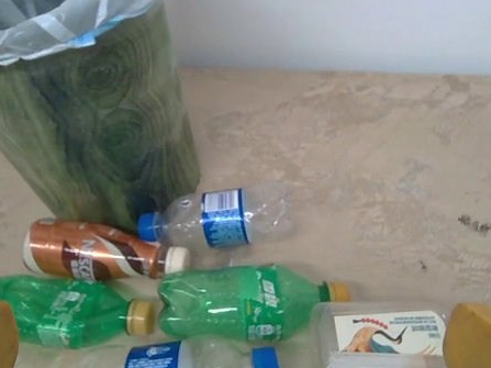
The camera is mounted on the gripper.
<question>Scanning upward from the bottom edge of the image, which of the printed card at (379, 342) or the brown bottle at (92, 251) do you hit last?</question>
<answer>The brown bottle</answer>
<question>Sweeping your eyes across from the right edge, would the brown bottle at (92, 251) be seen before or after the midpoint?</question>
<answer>After</answer>
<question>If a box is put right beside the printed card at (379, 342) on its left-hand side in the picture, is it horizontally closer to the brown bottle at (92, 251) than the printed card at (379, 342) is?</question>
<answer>Yes</answer>
